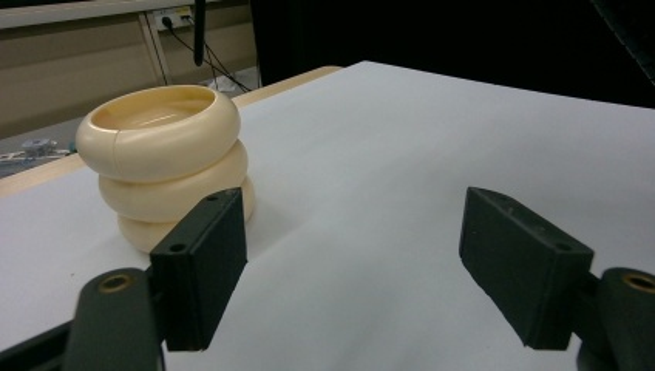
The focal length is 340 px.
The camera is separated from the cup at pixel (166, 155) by 19.4 cm.
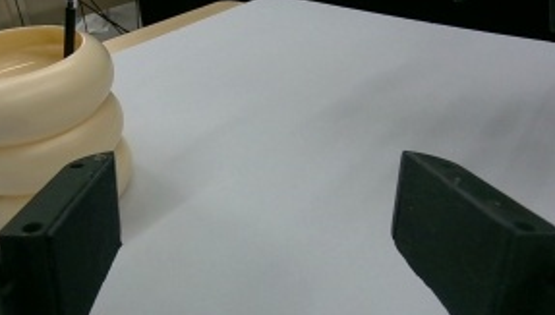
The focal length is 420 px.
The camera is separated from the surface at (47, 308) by 6.4 cm.
